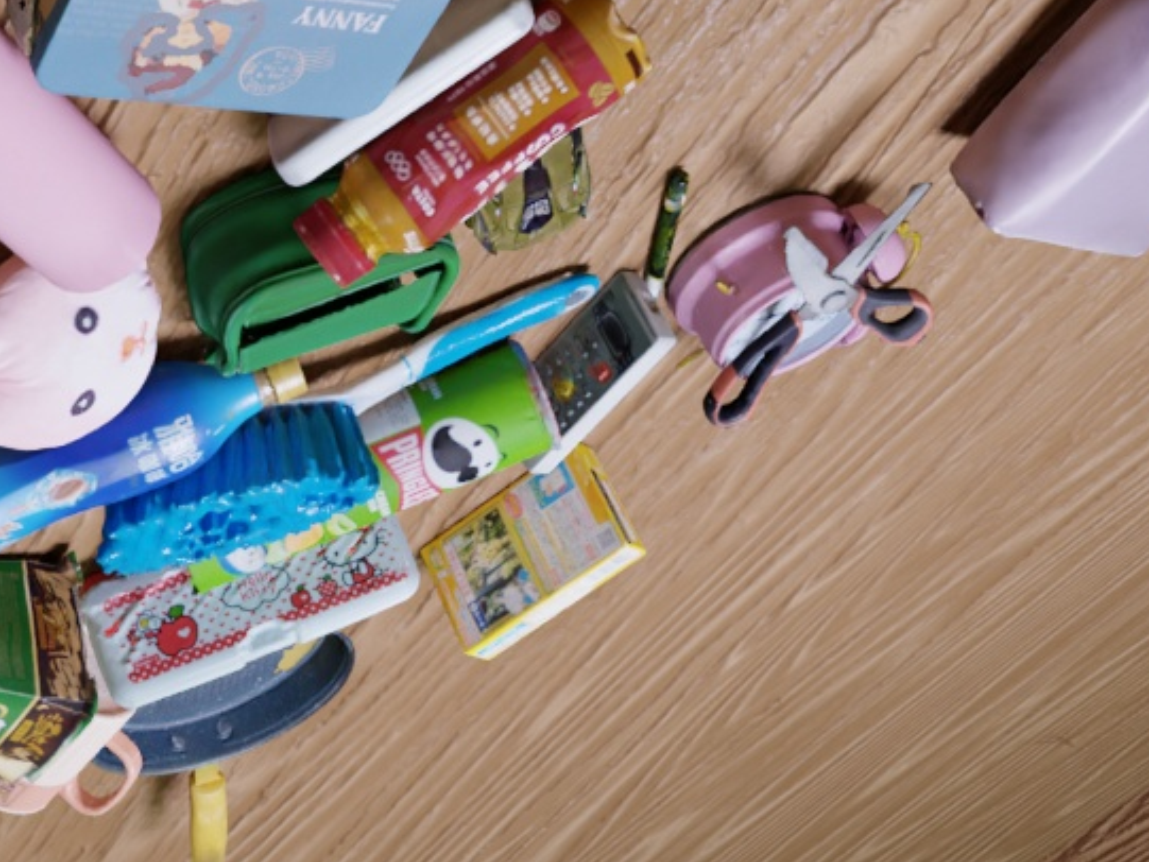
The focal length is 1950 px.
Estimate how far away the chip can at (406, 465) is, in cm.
114.6
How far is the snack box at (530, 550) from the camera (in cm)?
131.1
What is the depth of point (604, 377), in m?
1.162
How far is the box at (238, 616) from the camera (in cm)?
120.4
